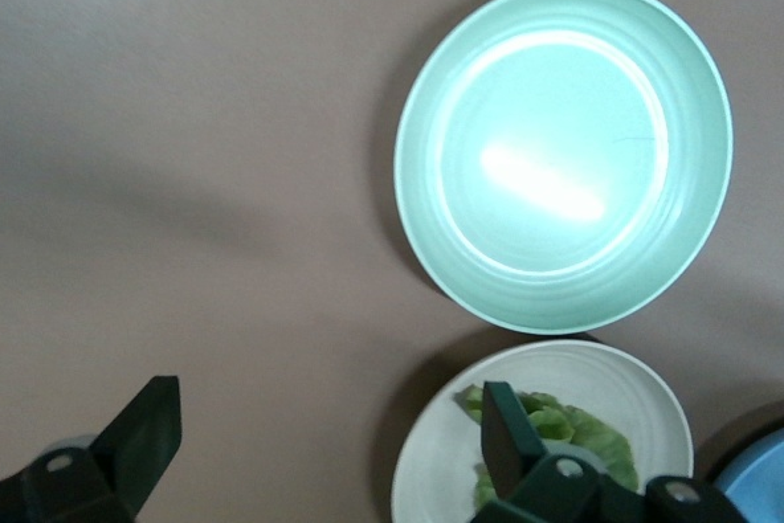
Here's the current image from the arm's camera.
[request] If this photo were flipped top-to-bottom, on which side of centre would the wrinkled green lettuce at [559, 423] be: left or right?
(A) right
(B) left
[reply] A
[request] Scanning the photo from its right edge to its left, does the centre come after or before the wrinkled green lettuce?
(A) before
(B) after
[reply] B
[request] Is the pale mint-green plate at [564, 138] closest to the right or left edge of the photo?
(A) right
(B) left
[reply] A
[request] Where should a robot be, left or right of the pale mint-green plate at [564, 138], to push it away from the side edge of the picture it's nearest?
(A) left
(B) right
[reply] B
